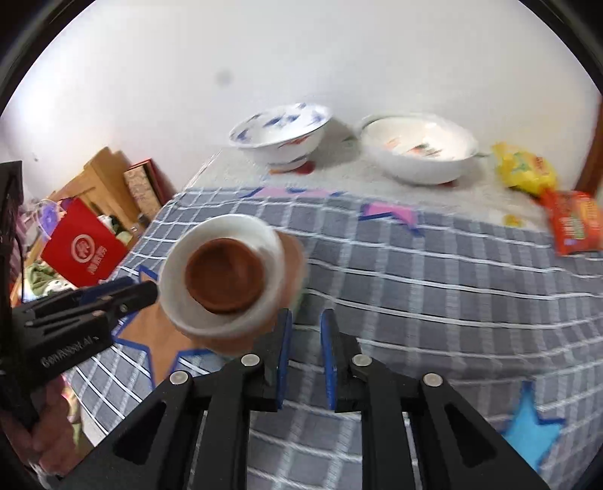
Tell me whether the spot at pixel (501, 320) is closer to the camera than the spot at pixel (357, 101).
yes
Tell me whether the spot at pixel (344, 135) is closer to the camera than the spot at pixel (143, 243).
no
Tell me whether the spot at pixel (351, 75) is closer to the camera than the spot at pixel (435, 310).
no
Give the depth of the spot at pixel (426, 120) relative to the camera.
around 33.7 cm
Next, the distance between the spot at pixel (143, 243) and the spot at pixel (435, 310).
around 44.1 cm
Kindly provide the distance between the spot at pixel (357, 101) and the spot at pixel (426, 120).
around 13.8 cm
